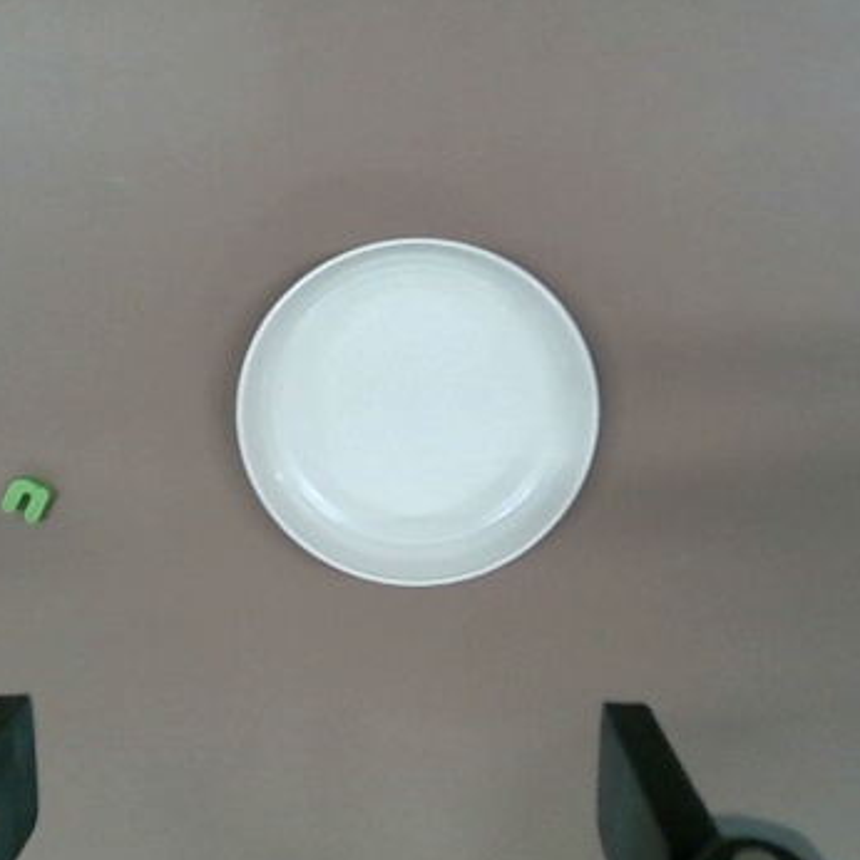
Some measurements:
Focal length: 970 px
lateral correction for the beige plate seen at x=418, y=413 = right by 3 centimeters
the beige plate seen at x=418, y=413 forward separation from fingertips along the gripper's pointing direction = 39 centimeters
